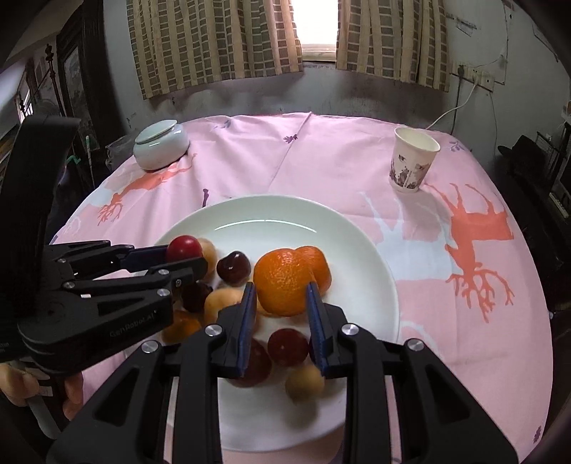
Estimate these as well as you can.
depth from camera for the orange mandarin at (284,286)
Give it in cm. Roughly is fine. Roughly 13 centimetres from the viewpoint.
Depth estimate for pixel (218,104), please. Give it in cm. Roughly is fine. The camera is 98 centimetres from pixel (218,104).
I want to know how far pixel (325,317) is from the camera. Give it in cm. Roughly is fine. Roughly 8 centimetres.
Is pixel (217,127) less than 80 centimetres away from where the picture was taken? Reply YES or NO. YES
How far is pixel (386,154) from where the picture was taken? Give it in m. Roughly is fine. Approximately 0.36 metres.
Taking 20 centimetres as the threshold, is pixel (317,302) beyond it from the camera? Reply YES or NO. NO
